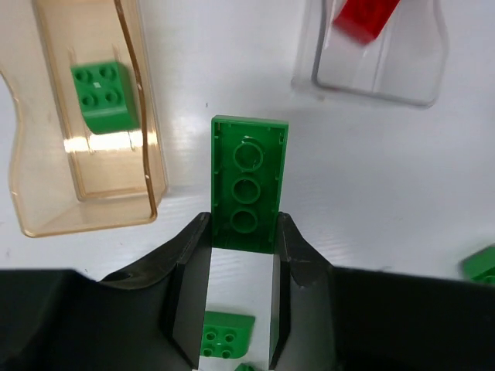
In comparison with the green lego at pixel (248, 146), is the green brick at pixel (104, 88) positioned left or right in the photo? left
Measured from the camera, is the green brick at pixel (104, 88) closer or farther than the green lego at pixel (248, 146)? farther
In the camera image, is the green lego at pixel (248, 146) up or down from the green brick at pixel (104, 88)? down
